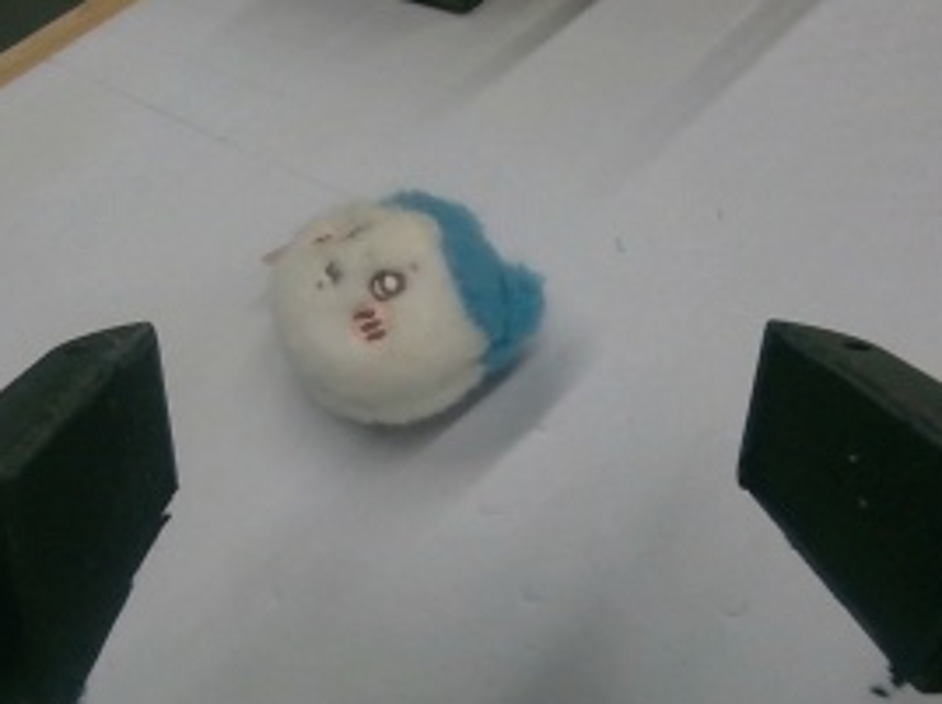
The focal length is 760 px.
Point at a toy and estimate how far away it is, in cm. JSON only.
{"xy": [400, 306], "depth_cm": 16.1}
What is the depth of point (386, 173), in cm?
24.2
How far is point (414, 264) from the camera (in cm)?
16.5
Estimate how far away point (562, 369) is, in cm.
18.0
